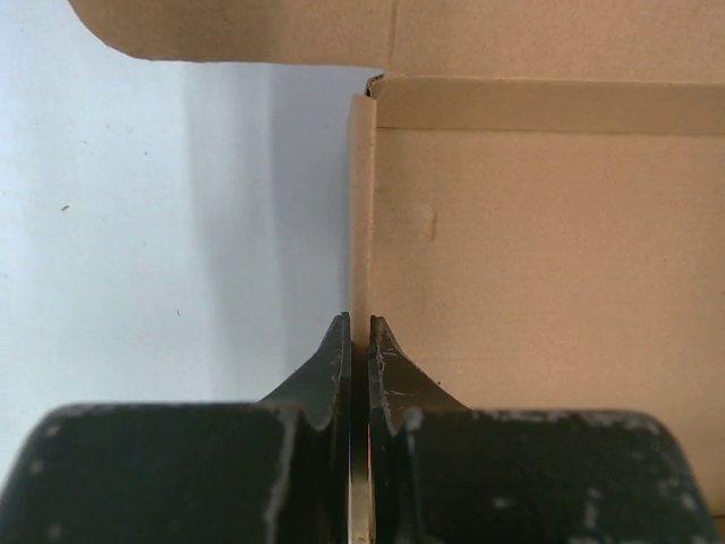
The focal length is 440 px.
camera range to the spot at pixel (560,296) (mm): 183
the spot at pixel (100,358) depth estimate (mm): 180
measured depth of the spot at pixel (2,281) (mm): 172
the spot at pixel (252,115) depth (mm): 171
